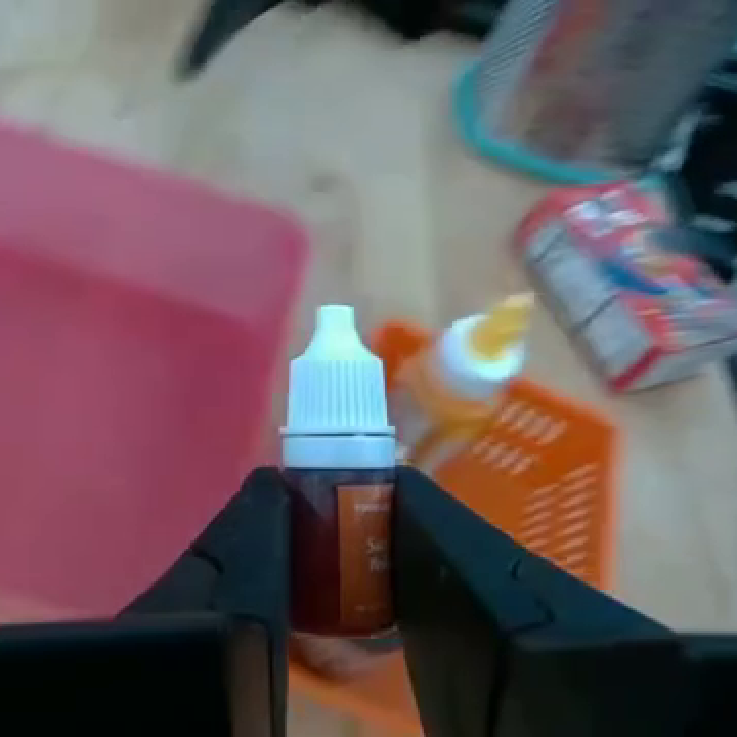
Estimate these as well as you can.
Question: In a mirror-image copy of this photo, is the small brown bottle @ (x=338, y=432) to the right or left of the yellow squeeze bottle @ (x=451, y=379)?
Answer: right

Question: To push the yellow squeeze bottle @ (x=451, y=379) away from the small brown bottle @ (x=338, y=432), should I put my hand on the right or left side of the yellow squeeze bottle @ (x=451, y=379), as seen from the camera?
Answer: left

